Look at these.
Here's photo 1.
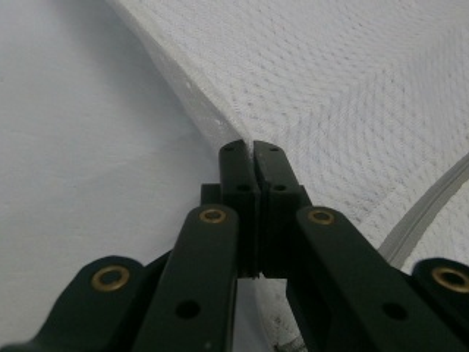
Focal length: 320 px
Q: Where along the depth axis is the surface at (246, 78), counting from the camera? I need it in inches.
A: 5.6 inches
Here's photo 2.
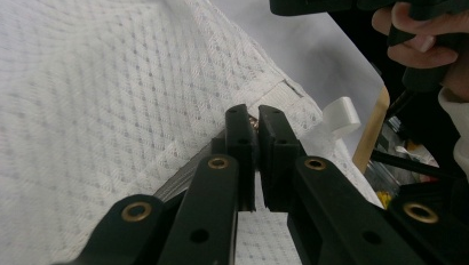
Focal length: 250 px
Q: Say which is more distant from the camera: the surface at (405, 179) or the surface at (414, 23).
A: The surface at (405, 179)
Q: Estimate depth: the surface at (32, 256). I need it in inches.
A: 3.9 inches
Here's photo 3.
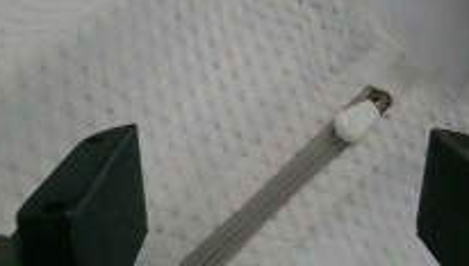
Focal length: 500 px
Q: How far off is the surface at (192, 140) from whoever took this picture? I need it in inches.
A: 6.3 inches
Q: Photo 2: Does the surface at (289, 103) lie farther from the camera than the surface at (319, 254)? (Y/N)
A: Y
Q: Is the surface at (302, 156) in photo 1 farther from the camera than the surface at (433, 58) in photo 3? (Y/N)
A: N
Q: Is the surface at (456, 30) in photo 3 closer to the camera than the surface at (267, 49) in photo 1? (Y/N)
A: N
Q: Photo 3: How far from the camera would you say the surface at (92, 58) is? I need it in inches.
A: 6.3 inches
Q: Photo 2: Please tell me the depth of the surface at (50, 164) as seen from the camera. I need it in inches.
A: 4.3 inches
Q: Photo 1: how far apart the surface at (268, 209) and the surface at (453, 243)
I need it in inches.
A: 5.0 inches
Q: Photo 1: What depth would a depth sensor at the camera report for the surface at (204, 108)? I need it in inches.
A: 4.6 inches
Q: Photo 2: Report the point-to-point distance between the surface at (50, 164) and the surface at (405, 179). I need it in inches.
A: 67.8 inches
